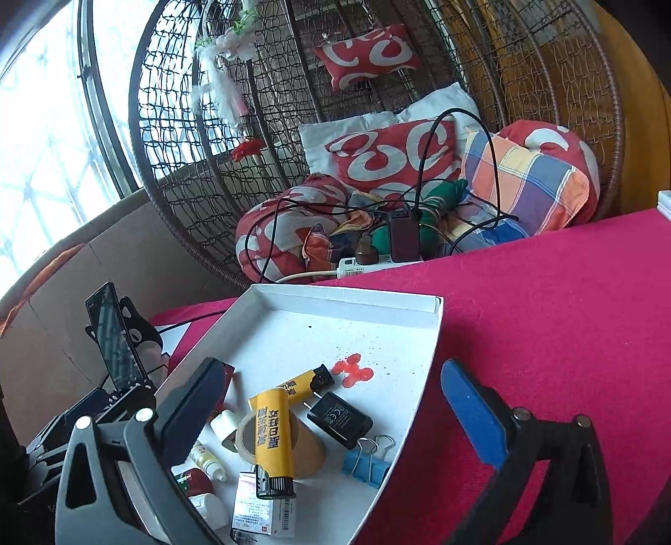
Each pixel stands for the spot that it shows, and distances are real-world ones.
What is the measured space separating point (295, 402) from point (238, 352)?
5.03 inches

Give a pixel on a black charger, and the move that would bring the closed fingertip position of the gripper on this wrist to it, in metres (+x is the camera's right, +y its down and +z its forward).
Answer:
(340, 419), offset (0.004, 0.062, 0.040)

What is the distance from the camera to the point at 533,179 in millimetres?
282

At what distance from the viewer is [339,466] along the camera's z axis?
0.16 m

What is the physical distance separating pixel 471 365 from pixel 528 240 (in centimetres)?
20.4

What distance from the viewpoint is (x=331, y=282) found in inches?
13.95

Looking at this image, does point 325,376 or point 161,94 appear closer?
point 325,376

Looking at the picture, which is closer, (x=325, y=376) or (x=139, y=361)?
(x=325, y=376)

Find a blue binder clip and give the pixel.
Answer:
(367,461)

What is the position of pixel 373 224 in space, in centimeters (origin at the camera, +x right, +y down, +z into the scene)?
(8.9, -12.8, 54.5)

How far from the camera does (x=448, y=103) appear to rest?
569 mm

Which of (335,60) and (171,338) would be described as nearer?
(171,338)

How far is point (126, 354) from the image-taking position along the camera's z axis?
0.26m

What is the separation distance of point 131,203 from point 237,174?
11.73 inches

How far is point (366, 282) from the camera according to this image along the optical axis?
0.33m

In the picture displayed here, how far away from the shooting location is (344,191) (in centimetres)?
63.6

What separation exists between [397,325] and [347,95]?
0.83 meters

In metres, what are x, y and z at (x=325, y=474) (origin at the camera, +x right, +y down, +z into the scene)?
(-0.006, 0.141, 0.153)

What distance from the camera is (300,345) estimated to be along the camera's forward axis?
276 mm
